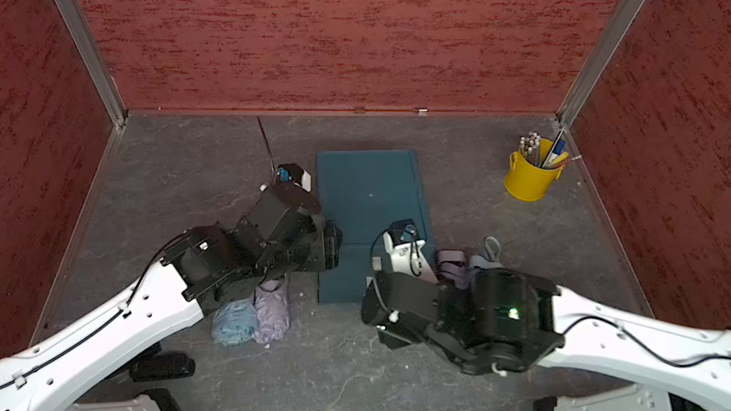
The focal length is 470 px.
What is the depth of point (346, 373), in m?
0.83
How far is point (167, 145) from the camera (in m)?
1.17
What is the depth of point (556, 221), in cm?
104.0
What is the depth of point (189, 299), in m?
0.46
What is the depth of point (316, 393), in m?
0.81
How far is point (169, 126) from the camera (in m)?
1.21
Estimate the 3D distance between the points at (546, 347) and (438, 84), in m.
0.88
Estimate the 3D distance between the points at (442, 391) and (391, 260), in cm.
37.6
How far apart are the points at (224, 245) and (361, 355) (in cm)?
47.3
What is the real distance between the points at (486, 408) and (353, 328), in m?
0.26
